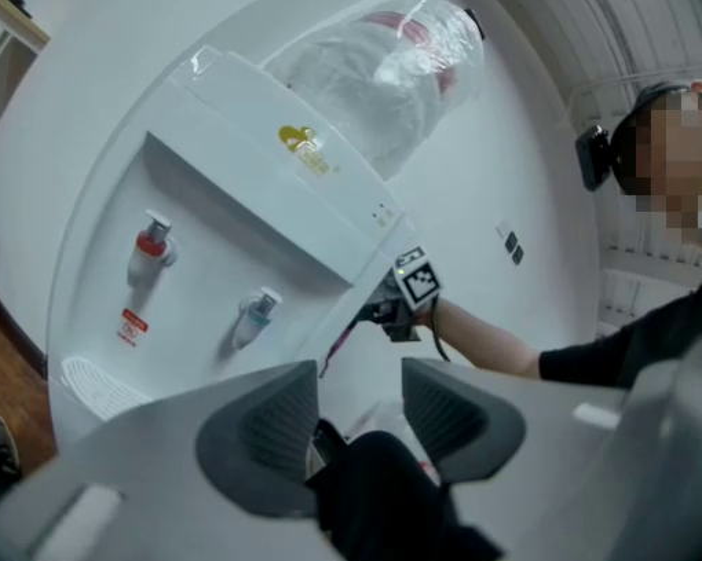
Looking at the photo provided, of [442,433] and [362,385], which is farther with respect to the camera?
[362,385]

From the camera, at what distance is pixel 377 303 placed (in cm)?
31.5

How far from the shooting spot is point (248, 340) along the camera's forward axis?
170 mm

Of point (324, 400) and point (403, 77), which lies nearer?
point (403, 77)

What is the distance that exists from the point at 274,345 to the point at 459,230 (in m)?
0.805

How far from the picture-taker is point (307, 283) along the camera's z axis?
0.224 metres

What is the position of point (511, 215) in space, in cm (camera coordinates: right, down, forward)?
(81.9, -31.6, 87.7)

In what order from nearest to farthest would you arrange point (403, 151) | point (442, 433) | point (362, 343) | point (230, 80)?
point (442, 433) < point (230, 80) < point (403, 151) < point (362, 343)

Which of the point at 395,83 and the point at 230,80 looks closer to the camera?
the point at 230,80

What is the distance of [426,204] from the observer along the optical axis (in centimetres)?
69.2

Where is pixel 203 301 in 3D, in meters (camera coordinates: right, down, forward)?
(-0.153, 0.025, 0.188)

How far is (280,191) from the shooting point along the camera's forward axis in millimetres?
157

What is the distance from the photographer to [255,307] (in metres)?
0.166

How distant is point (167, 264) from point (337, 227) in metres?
0.174

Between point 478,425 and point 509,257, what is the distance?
3.921ft

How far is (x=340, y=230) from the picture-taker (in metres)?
0.187

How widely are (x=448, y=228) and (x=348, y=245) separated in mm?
694

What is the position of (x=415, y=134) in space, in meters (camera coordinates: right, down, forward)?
(0.097, -0.215, 0.257)

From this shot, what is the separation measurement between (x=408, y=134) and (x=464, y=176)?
25.34 inches

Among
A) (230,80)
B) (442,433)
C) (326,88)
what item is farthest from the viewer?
(326,88)

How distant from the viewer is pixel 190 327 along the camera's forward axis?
190 millimetres

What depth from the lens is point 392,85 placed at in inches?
7.54

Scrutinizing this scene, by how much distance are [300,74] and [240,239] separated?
22.5 cm
